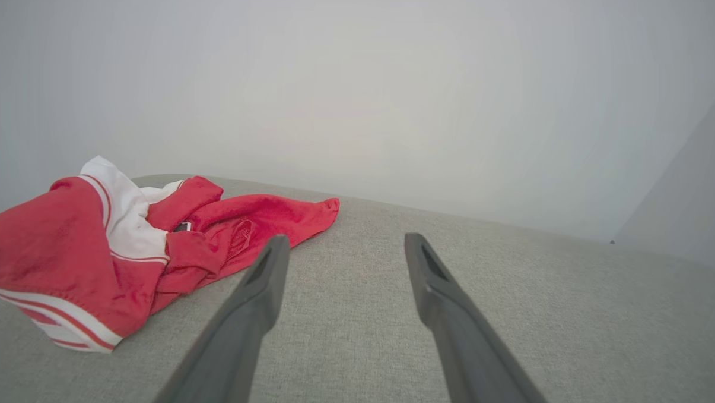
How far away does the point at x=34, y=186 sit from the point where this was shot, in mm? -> 611 mm
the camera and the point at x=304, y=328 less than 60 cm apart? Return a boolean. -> true
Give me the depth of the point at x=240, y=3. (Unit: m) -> 0.432 m
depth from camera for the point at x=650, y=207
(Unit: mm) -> 647 mm
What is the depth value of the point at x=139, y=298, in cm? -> 20.8 cm
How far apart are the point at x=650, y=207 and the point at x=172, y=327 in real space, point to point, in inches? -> 36.0 in
